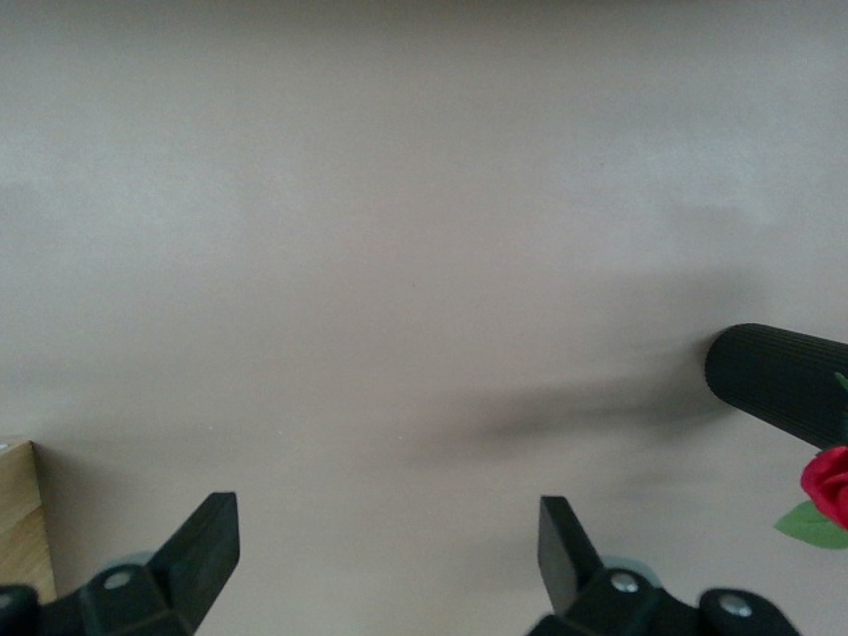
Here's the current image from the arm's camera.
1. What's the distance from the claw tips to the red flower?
Approximately 25.5 centimetres.
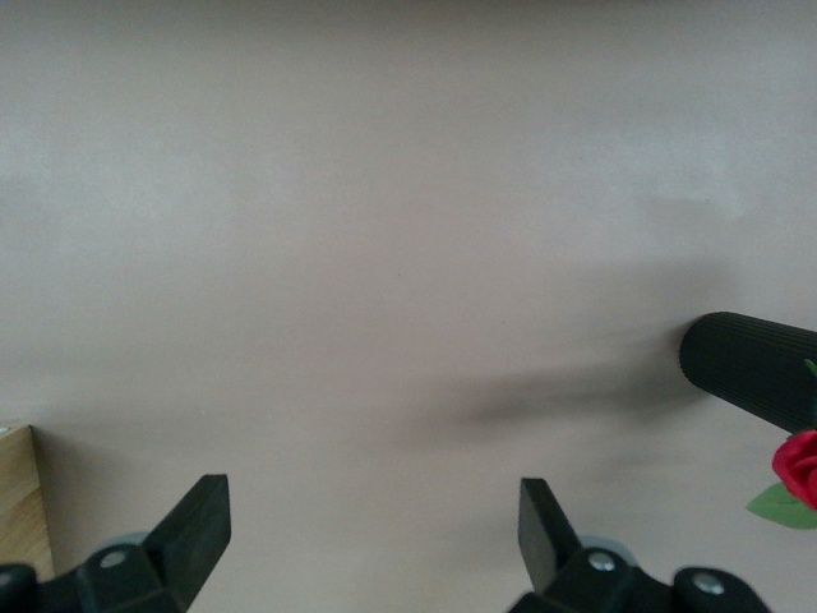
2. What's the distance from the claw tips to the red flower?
Approximately 26.1 centimetres.
